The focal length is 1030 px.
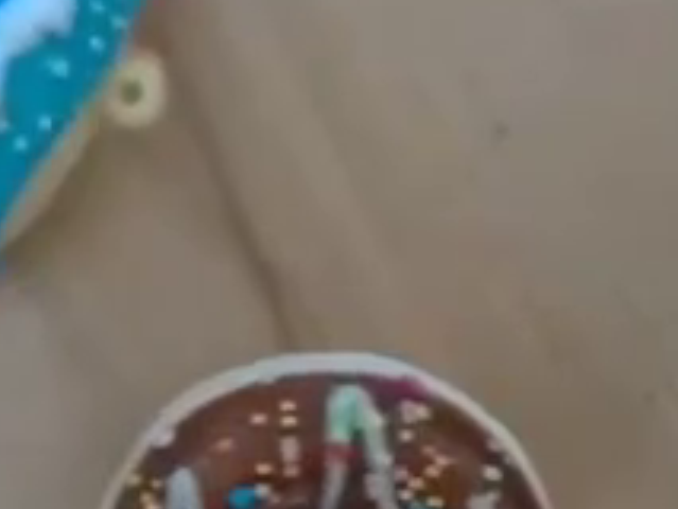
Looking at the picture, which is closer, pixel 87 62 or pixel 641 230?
pixel 87 62

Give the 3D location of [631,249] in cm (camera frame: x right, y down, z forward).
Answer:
(3.8, 0.0, 14.1)

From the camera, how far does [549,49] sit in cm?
14.4

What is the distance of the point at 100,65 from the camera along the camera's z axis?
0.328ft

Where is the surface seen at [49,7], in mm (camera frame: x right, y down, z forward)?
(-26, -22, 94)

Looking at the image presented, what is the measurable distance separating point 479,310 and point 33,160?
6.5 centimetres

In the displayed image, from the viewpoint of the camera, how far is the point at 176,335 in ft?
0.45

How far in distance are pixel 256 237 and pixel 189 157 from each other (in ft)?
0.04

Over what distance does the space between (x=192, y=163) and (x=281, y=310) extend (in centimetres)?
2.3

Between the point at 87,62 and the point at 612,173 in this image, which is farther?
the point at 612,173

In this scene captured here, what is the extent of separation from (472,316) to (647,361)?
23 mm

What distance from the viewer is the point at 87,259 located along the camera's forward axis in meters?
0.14

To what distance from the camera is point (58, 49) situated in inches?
3.74

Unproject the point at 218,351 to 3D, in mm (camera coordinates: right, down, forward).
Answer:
(-16, 13, 136)

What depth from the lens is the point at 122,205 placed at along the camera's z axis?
0.450ft

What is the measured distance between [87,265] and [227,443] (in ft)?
0.13

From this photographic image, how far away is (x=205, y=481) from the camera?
109 millimetres

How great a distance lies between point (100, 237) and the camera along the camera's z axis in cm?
13.7

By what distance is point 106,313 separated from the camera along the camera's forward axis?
0.14 meters

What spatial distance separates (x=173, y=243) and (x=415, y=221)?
32 mm
